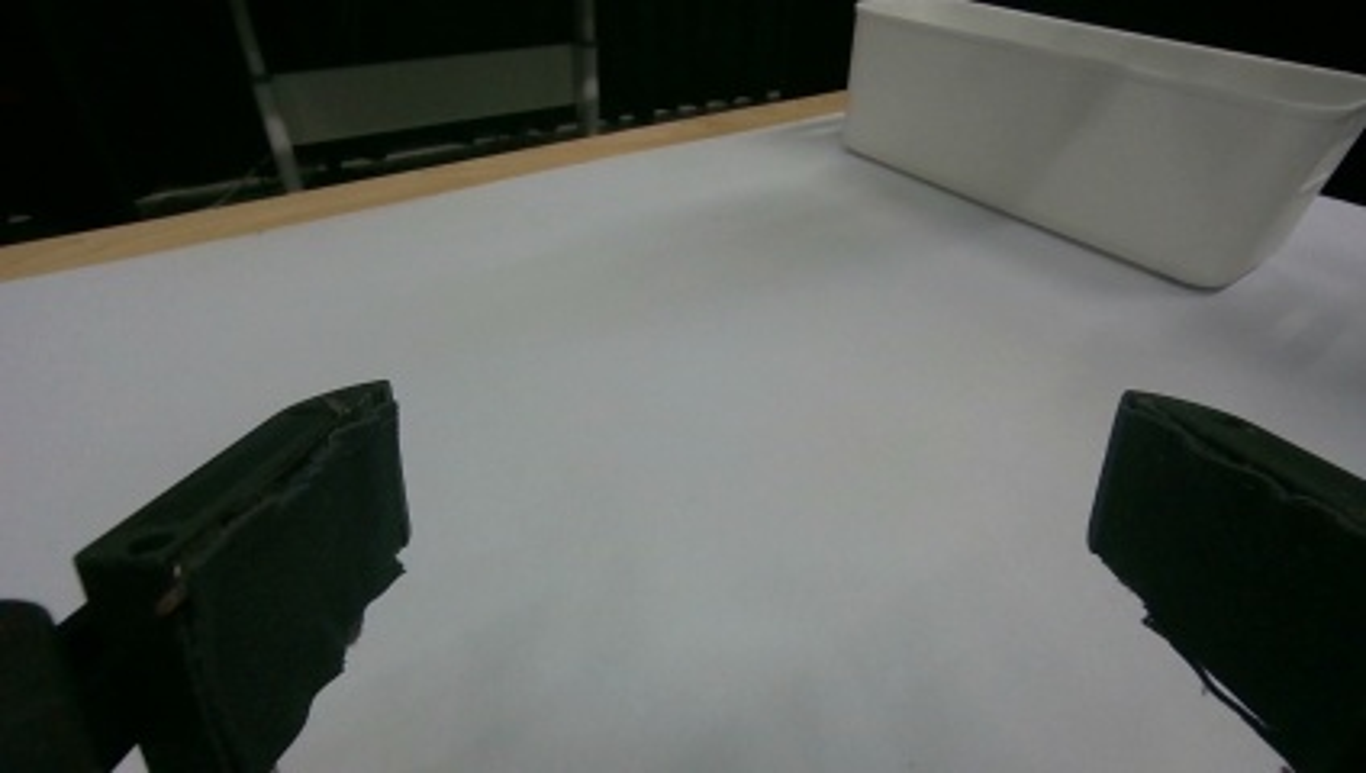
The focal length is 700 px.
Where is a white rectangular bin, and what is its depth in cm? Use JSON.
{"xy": [1109, 136], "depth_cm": 36.0}
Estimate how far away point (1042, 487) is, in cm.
24.5
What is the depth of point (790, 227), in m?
0.402
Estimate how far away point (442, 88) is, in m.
1.659
